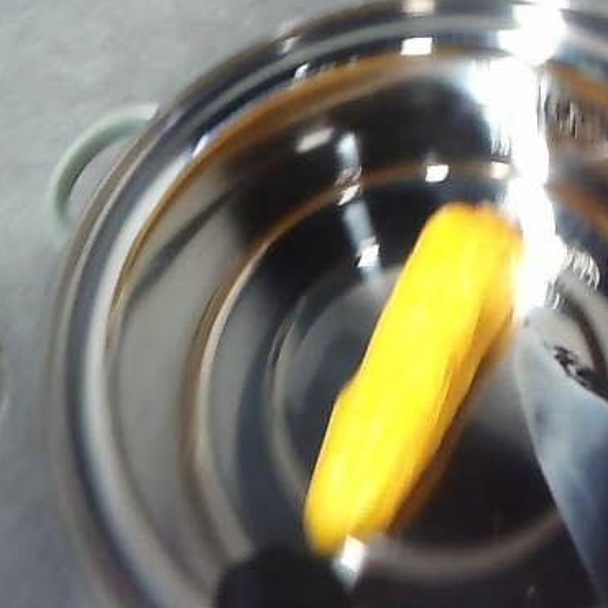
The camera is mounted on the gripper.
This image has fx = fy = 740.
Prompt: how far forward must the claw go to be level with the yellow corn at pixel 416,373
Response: Around 102 mm

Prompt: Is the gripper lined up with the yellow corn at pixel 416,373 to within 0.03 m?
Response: No

